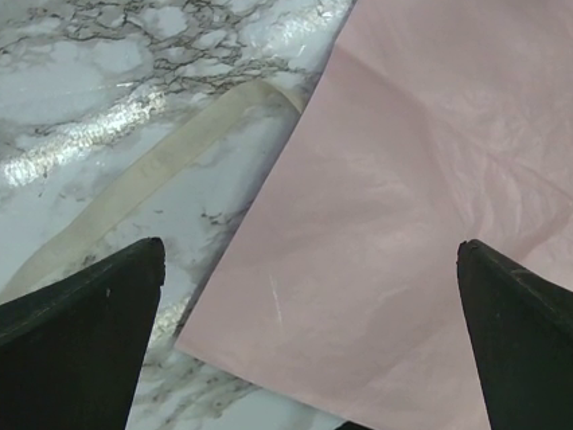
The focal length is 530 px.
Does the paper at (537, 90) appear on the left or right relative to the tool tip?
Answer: Right
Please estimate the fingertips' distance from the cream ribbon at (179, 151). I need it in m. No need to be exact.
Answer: 0.27m
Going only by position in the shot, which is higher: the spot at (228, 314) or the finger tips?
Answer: The finger tips
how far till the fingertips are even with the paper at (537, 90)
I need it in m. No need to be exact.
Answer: 0.30m
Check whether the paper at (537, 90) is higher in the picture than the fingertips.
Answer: Yes
